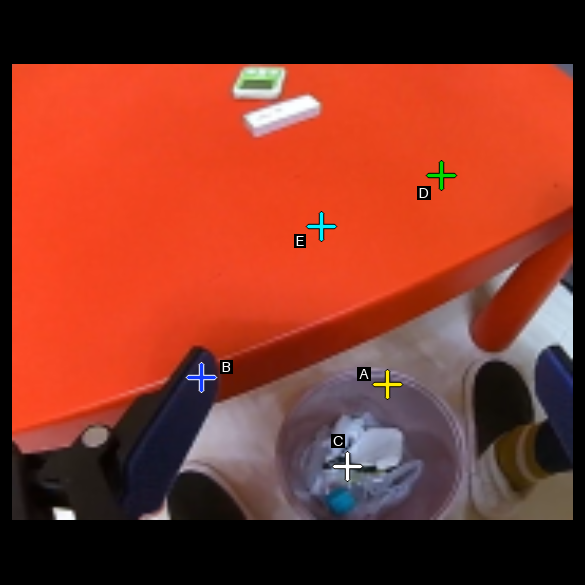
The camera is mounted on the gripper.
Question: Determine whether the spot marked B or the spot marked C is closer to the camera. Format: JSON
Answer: {"estimate": "spot marked B"}

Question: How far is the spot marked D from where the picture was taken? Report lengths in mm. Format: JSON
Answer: {"estimate_mm": 240}

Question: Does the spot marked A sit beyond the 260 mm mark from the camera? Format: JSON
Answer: {"estimate": true}

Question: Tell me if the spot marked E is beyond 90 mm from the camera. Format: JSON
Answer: {"estimate": true}

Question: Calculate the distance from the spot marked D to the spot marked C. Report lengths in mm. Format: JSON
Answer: {"estimate_mm": 431}

